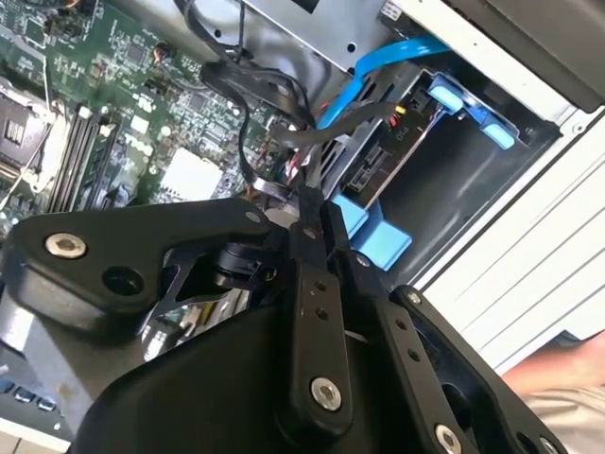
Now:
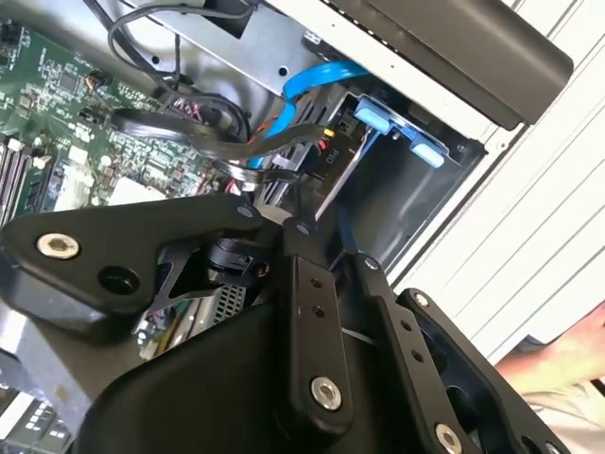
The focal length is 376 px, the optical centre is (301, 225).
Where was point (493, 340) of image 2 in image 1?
[528, 332]
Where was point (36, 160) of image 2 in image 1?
[102, 128]
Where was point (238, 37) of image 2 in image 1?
[310, 11]
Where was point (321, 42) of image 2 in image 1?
[401, 17]
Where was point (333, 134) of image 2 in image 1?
[404, 111]
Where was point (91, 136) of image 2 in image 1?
[153, 107]
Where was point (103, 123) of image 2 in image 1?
[165, 94]
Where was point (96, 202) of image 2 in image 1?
[154, 171]
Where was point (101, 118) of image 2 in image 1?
[164, 90]
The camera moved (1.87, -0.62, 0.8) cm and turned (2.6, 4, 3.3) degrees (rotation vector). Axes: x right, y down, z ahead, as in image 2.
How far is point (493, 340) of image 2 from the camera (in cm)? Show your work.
In image 1: (528, 332)
Lens distortion: small
With the camera's turn undone = (528, 332) rotated by (-2.6, -4, -3.3) degrees = (502, 334)
Shift in x = 502 - 493 = 9 px, too small to triangulate
Estimated depth: about 43.7 cm
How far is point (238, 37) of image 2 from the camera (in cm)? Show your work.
In image 1: (310, 11)
Lens distortion: small
With the camera's turn undone = (310, 11) rotated by (-2.6, -4, -3.3) degrees = (272, 33)
Shift in x = 272 - 238 = 34 px
Pixels from centre = 272 - 301 = -29 px
Depth = (focal length * move right - pixels from centre * move ahead) / shift = (376 * 1.87 - (-29) * 0.8) / 34 = (703.12 - (-23.2)) / 34 = 726.32 / 34 = 21.4 cm
